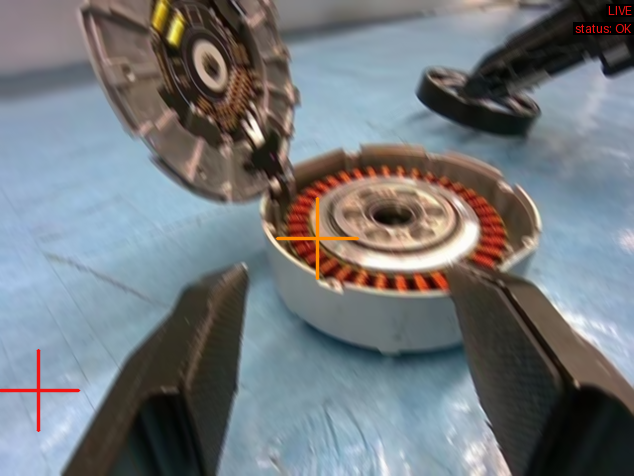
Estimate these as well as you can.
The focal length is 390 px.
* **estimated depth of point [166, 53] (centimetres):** 11.7
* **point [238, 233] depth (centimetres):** 18.1
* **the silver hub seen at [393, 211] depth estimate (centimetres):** 15.3
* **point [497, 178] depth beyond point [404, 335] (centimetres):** 4.1
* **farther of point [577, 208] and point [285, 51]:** point [577, 208]
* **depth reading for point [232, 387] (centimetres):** 10.8
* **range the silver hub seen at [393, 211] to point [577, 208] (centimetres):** 11.0
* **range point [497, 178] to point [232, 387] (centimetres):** 12.5
